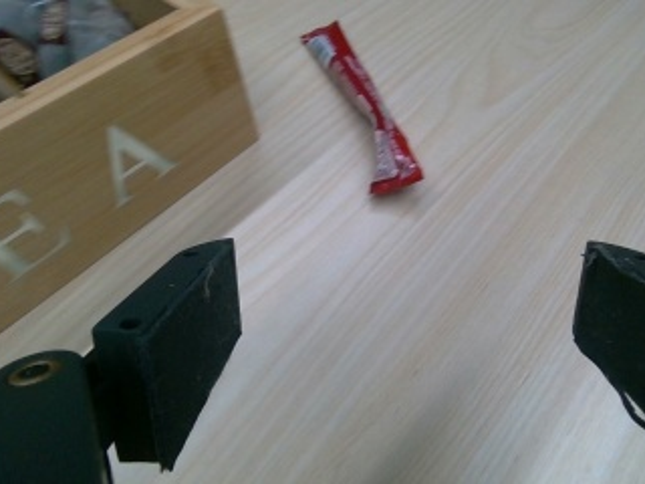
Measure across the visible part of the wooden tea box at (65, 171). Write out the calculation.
Actual size: about 7.4 cm
Edge pixels: (11, 98), (119, 244)
Size in the image = sqrt((119 - 11)^2 + (244 - 98)^2) = 182 px
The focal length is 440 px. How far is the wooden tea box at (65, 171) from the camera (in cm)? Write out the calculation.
Depth = focal length * actual size / size in the image = 440 * 7.4 / 182 = 17.9 cm
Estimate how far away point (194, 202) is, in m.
0.219
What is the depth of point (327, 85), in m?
0.267
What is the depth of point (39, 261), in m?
0.178
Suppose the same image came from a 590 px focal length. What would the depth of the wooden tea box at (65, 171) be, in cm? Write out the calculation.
Depth = focal length * actual size / size in the image = 590 * 7.4 / 182 = 24.0 cm
